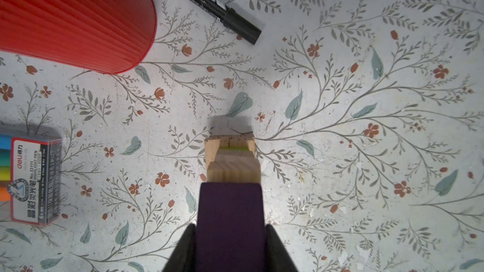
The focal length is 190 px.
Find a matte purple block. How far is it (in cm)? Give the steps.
Position in the image: (230, 232)
Edges: (195, 241), (265, 241)
Span in the image = 265 − 195 = 70 px
Real span ≈ 2.8 cm
Depth = focal length × real span ÷ span in the image = 190 × 2.8 ÷ 70 = 7.6 cm
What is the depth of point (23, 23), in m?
0.10
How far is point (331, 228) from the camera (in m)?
0.23
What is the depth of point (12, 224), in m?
0.23
